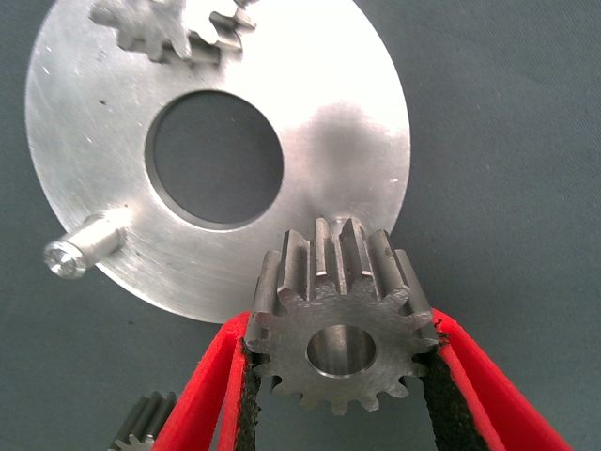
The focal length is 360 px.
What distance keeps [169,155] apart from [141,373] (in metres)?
0.11

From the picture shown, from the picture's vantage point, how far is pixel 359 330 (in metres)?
0.09

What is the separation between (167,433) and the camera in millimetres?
61

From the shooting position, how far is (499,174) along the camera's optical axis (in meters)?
0.13

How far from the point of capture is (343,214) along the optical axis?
0.13 meters

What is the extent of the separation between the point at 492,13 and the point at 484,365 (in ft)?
0.34

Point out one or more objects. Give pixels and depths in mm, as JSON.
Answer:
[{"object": "disc", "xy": [319, 141], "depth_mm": 122}, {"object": "gear", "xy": [174, 28], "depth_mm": 87}]

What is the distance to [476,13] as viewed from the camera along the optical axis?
109 mm

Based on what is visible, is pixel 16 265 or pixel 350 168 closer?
pixel 350 168

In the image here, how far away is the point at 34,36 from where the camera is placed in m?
0.12

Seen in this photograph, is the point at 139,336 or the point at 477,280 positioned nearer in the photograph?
the point at 477,280

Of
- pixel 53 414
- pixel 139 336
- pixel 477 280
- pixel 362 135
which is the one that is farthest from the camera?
pixel 53 414

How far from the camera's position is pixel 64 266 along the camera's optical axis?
118mm

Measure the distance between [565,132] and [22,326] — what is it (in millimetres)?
246

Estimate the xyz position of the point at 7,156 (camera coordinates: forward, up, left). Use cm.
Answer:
(13.8, 2.9, 11.4)

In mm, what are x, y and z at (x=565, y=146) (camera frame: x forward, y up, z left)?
(122, 29, -89)

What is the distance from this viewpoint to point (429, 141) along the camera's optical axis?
12.4 cm

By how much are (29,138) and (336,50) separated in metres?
0.11
